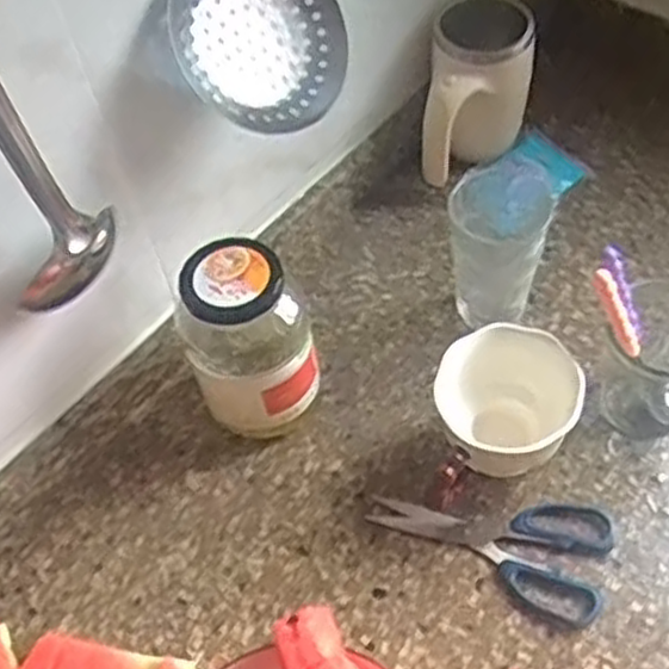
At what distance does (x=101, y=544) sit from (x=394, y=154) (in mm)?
438

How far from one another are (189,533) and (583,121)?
21.80 inches

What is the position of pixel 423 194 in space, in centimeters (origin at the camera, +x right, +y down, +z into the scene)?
(8.6, -13.4, 86.0)

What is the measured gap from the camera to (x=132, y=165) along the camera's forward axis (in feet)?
2.076

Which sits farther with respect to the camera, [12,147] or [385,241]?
[385,241]

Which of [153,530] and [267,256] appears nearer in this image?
[267,256]

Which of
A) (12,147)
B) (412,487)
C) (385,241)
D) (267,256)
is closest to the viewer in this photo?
(12,147)

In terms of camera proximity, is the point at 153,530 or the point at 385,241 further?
the point at 385,241

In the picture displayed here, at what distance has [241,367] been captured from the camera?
0.635m

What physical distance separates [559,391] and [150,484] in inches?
12.89

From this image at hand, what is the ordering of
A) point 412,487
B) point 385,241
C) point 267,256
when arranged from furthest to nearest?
point 385,241, point 412,487, point 267,256

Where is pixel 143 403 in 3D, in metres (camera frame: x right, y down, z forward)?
(-0.158, 0.058, 0.752)

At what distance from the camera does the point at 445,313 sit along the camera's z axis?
783 mm

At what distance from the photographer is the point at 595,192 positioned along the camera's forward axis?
851 millimetres

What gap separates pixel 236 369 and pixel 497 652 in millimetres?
270

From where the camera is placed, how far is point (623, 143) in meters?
0.878

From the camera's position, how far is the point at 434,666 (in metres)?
0.613

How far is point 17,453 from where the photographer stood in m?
0.671

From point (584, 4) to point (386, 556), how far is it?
0.574 metres

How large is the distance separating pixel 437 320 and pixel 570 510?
204 mm

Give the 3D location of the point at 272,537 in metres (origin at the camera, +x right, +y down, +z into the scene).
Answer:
(-0.047, 0.154, 0.678)

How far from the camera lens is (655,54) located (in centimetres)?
90.7

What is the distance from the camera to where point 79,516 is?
70.5cm
